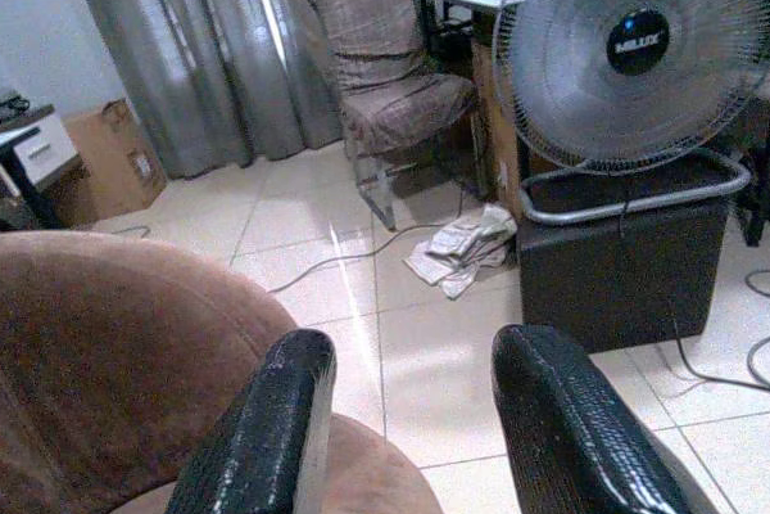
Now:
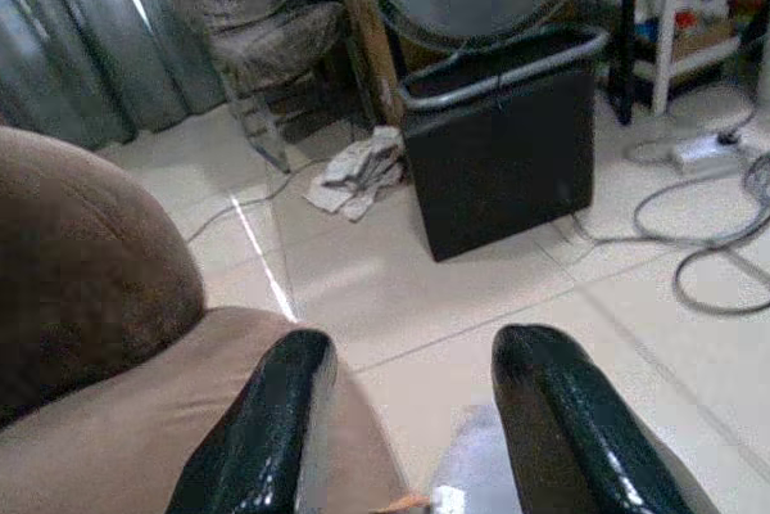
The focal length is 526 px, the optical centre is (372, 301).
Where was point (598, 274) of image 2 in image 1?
[699, 416]
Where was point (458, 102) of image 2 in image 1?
[580, 222]
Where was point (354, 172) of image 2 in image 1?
[459, 251]
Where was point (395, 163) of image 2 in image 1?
[501, 247]
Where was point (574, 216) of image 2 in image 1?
[681, 343]
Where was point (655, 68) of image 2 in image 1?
out of view
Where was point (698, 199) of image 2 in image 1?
out of view
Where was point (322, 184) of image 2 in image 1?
[426, 252]
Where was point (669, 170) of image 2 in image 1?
out of view
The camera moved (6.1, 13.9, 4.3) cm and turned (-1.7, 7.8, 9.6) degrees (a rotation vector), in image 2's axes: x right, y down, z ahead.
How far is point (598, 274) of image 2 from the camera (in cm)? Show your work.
In image 1: (699, 416)
Lens distortion: small
Corrected for the turn = (699, 416) rotated by (1.7, -7.8, -9.6) degrees = (618, 346)
Shift in y = 346 - 274 = 72 px
Pixels from centre = 346 - 301 = 45 px
Depth = (focal length * move down - pixels from centre * move ahead) / shift = (526 * 13.9 - 45 * 4.3) / 72 = (7311.4 - 193.5) / 72 = 7117.9 / 72 = 98.9 cm
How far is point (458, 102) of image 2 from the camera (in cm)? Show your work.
In image 1: (580, 222)
Lens distortion: small
Corrected for the turn = (580, 222) rotated by (1.7, -7.8, -9.6) degrees = (486, 183)
Shift in y = 183 - 102 = 81 px
Pixels from centre = 183 - 301 = -118 px
Depth = (focal length * move down - pixels from centre * move ahead) / shift = (526 * 13.9 - (-118) * 4.3) / 81 = (7311.4 - (-507.4)) / 81 = 7818.8 / 81 = 96.5 cm
